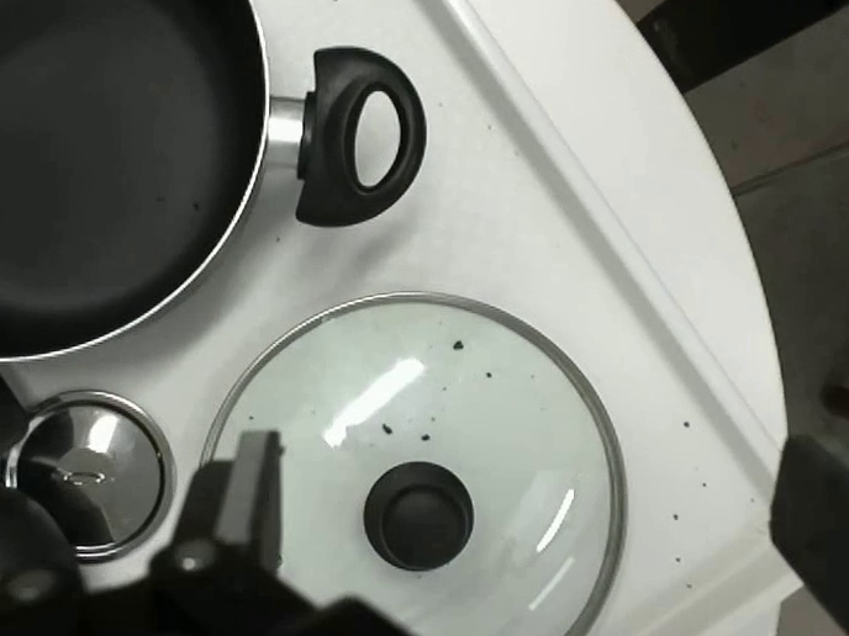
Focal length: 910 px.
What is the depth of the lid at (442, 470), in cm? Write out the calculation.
Actual span ≈ 24.8 cm
Endpoints: (239, 382), (619, 548)
Span in pixels = sqrt((619 - 239)^2 + (548 - 382)^2) = 415 px
Depth = focal length * actual span / span in pixels = 910 * 24.8 / 415 = 54.4 cm
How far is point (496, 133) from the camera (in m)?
0.529
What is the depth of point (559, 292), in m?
0.536
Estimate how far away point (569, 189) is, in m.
0.519
